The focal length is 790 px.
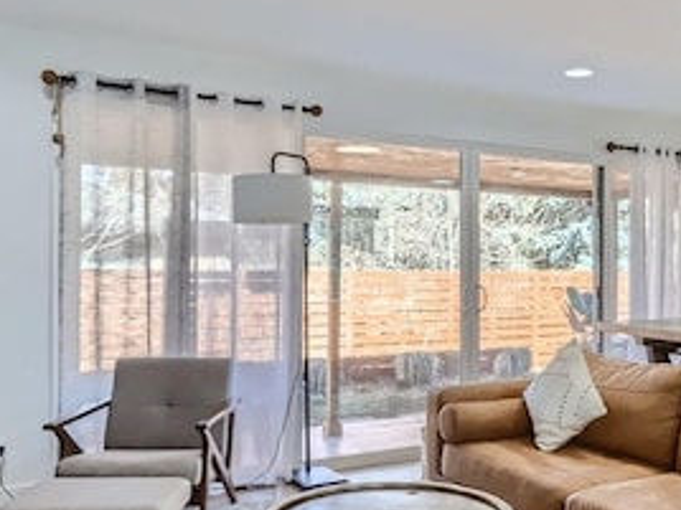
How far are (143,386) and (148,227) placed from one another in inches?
33.6

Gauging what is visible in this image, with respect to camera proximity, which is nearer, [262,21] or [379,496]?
[379,496]

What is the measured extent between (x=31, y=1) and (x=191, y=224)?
127 centimetres

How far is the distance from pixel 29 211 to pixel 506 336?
2991 millimetres

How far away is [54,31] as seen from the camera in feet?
13.7

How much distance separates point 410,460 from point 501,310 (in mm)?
1189

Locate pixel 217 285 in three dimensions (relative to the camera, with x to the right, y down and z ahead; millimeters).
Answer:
(-630, 165, 4389)

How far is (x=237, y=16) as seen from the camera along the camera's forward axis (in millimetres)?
3765

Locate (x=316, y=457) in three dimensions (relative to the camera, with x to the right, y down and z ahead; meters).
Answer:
(-0.12, 1.22, 4.80)

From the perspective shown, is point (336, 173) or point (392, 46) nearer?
point (392, 46)

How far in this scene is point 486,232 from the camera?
5297 mm

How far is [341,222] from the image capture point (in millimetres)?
4941

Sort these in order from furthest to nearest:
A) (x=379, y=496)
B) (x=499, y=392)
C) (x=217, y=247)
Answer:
(x=217, y=247) > (x=499, y=392) > (x=379, y=496)

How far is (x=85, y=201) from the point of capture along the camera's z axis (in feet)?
13.8

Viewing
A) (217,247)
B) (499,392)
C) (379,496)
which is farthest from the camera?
(217,247)

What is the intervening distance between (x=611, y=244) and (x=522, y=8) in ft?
8.87

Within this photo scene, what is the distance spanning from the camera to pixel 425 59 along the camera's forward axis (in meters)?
4.36

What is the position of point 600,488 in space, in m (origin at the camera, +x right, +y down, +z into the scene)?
(0.97, 0.87, 2.81)

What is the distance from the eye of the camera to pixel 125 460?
3.44 meters

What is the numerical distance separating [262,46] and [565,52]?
1592 mm

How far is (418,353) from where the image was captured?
5.12 meters

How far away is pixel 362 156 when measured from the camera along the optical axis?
4986mm
